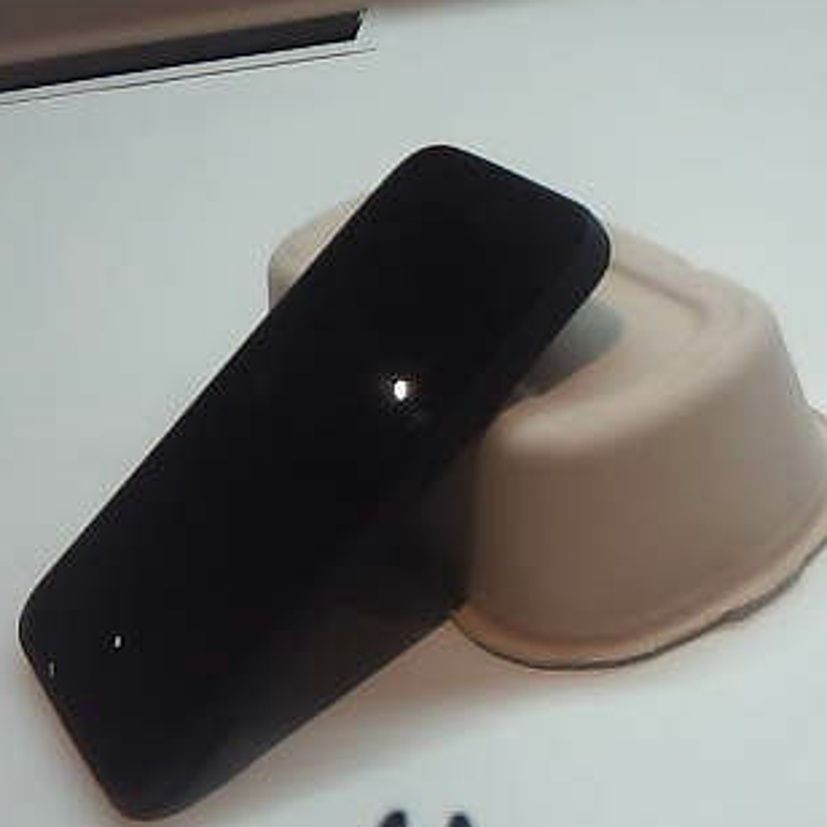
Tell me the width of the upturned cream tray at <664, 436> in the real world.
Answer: 3.0 inches
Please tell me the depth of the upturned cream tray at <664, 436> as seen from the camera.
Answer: 10.7 inches
